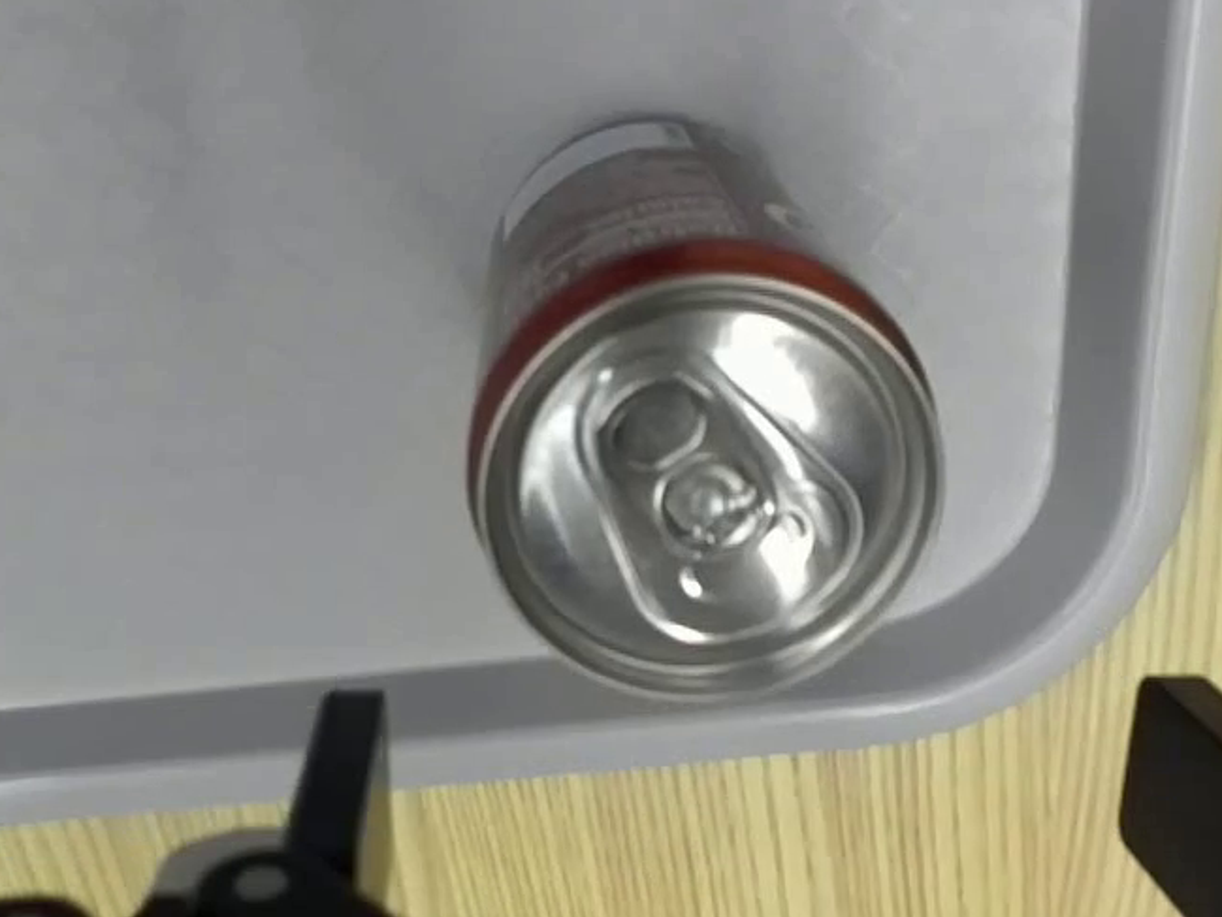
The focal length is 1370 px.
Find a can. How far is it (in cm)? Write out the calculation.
Position in the image: (701, 471)
Edges: (495, 571), (850, 280)
Size in pixels = sqrt((850 - 495)**2 + (571 - 280)**2) = 459 px
Physical size ~ 5.3 cm
Depth = focal length * physical size / size in pixels = 1370 * 5.3 / 459 = 15.8 cm
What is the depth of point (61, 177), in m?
0.246
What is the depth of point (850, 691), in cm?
28.0
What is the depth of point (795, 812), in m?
0.311
